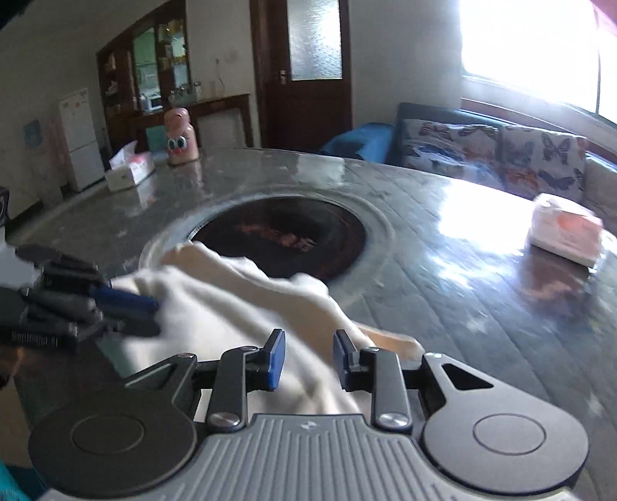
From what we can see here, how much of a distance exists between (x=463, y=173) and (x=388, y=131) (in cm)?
50.3

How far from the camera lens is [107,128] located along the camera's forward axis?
10.484ft

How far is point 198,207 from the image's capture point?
0.431m

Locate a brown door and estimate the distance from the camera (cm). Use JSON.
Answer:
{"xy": [308, 73], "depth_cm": 209.1}

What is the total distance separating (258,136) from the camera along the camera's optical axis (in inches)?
92.36

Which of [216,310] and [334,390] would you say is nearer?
[334,390]

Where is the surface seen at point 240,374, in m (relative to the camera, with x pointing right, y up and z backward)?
(-0.020, -0.031, -0.077)

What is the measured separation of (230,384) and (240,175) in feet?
1.726

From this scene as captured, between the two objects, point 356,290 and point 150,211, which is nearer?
point 356,290

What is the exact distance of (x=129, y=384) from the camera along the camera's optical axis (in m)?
0.063

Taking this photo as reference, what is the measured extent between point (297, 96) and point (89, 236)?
7.405 ft

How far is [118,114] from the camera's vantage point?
3.097 m

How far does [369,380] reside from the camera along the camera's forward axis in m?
0.089

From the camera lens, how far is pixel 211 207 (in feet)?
1.411

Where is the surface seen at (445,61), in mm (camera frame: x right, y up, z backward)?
(892, 1336, -1345)

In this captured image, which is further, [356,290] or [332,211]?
[332,211]

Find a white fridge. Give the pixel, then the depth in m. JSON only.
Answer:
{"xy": [78, 138], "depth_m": 2.565}

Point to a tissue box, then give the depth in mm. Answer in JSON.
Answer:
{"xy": [128, 171], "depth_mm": 542}

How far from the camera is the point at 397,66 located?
4.948ft

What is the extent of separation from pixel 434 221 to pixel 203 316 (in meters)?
0.310
